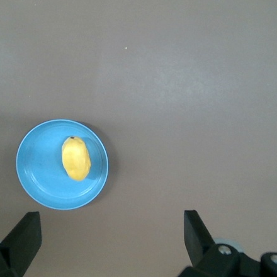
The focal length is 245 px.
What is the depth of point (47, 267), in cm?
57.0
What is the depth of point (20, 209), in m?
0.555
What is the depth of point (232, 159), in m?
0.537
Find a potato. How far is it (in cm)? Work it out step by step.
Location: (75, 158)
Endpoints: (70, 136), (81, 180)
Apparent size = √((81 − 70)² + (180 − 136)²) = 45 px
Real size ≈ 9.0 cm
Depth = focal length × real size / apparent size = 245 × 9.0 / 45 = 49.0 cm
